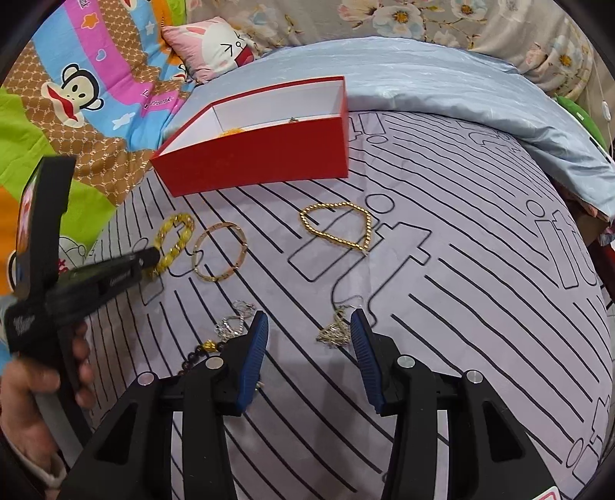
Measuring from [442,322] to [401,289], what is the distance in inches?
1.43

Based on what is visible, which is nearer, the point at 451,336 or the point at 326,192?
the point at 451,336

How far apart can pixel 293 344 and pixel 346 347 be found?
0.033 m

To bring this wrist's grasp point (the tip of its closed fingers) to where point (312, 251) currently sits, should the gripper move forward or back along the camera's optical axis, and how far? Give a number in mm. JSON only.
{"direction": "forward", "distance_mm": 51}

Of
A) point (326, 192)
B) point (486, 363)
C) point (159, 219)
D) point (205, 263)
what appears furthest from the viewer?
point (159, 219)

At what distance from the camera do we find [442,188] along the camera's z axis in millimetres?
193

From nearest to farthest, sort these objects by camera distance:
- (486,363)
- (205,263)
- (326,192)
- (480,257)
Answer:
(486,363) < (480,257) < (205,263) < (326,192)

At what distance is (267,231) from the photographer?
20.0cm

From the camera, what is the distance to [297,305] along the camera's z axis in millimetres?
158

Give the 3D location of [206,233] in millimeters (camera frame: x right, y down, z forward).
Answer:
(-99, -24, 215)

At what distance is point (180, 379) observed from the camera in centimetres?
7.1

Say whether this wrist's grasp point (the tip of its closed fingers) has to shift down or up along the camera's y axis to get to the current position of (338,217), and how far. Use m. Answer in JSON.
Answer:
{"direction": "up", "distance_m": 0.071}

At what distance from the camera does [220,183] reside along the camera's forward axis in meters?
0.248

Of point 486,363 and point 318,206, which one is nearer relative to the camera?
point 486,363

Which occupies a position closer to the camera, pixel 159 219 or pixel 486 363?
pixel 486 363

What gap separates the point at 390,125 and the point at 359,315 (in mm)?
280

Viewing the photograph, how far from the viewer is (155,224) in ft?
0.812

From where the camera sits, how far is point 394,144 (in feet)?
0.808

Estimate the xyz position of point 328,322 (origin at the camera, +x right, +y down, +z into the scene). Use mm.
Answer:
(13, 41, 148)

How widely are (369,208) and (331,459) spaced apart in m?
0.187

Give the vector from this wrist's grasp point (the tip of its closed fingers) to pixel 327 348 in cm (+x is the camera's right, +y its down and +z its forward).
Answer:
(1.0, 1.9, 0.9)

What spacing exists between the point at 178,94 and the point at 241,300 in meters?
0.664

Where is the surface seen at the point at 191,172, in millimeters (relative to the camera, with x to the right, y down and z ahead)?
(-132, -98, 234)

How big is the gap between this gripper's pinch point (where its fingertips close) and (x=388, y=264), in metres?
0.072

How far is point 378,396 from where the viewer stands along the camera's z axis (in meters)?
0.067

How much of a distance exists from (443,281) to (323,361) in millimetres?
96

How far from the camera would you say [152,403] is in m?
0.052
